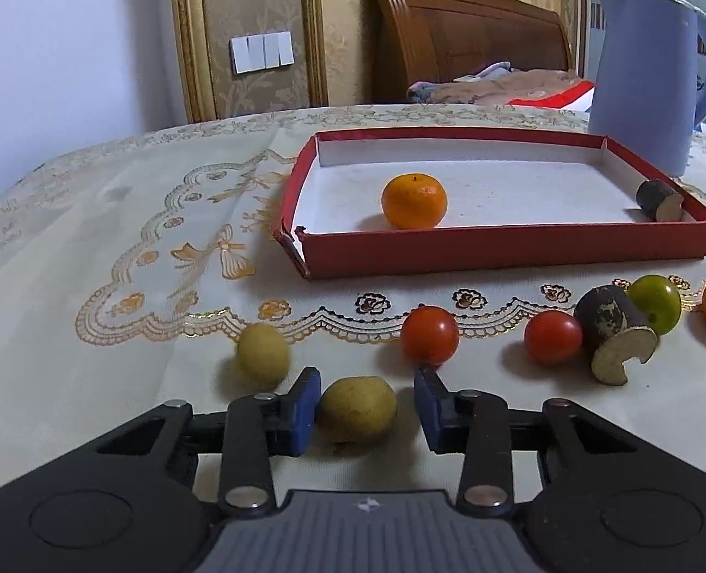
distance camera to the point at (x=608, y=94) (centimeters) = 39.8
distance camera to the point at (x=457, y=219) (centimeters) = 29.4
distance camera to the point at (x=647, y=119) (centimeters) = 36.6
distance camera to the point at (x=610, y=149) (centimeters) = 36.4
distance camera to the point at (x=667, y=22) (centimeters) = 29.2
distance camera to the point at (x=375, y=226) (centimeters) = 29.0
